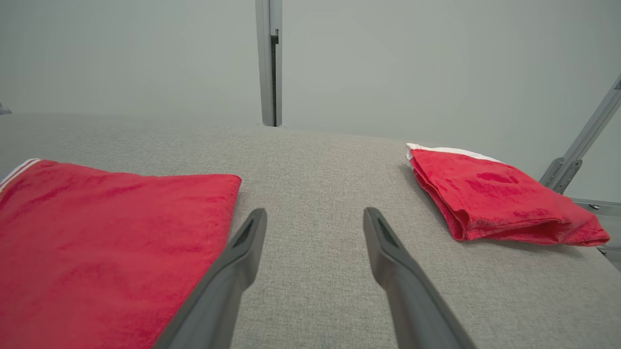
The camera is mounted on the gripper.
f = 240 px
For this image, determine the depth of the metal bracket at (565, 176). Approximately 846 mm
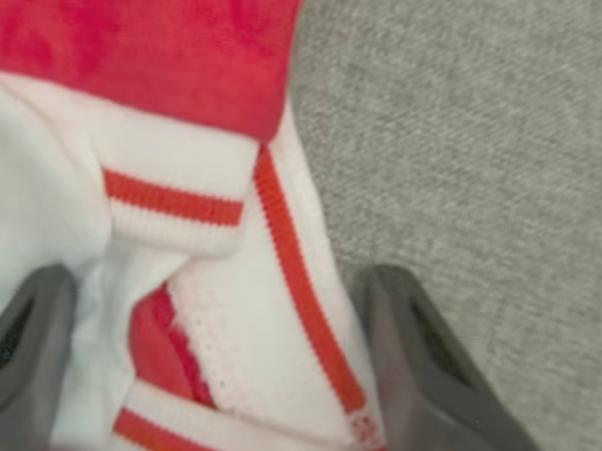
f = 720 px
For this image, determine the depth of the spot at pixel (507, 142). Approximately 112 mm
